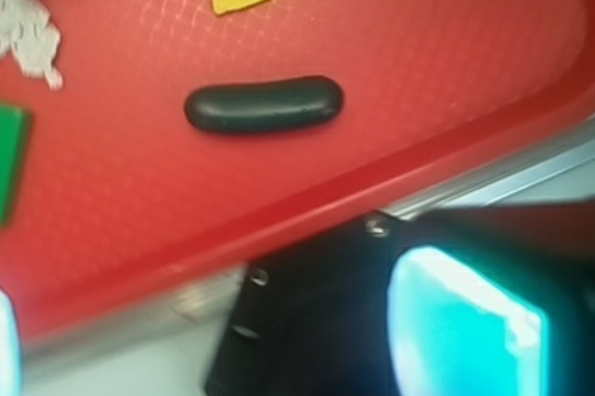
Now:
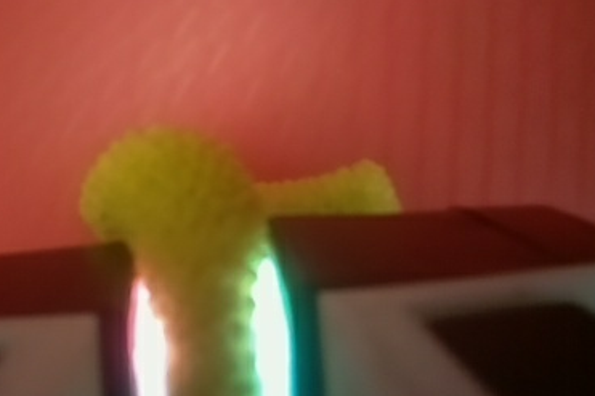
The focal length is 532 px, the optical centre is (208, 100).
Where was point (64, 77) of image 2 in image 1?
out of view
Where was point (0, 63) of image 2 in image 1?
out of view
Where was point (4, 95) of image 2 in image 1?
out of view
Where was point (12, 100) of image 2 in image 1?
out of view
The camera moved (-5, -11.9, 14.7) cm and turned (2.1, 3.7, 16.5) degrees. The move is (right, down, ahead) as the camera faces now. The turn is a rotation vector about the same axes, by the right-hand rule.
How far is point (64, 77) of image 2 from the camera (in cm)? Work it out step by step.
Match in image 1: out of view, so can't triangulate
Depth by eye ≈ 12.3 cm
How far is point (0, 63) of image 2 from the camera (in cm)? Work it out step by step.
Match in image 1: out of view, so can't triangulate
Depth by eye ≈ 12.4 cm
